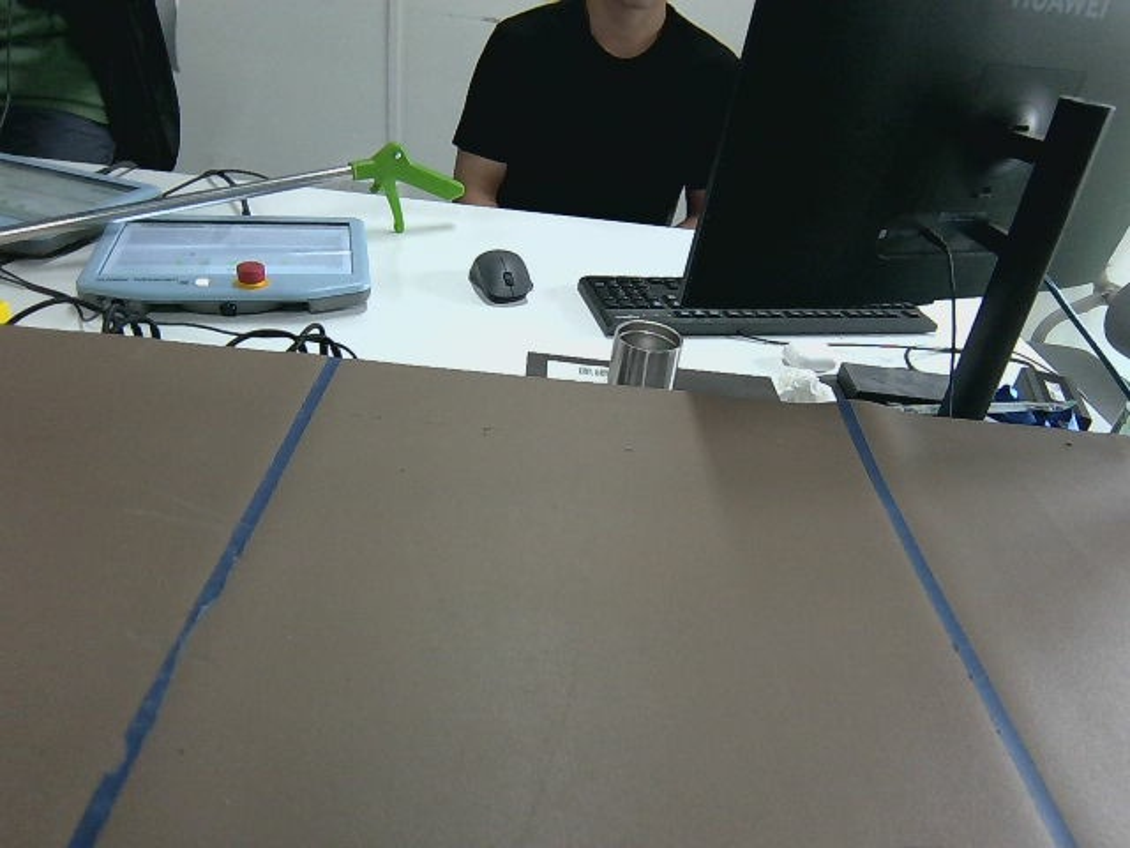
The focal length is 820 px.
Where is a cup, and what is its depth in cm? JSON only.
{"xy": [645, 345], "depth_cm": 67.8}
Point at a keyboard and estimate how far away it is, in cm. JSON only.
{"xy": [618, 299], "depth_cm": 98.3}
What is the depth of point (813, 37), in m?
0.573
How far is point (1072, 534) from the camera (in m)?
0.539
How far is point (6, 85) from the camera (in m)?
1.312
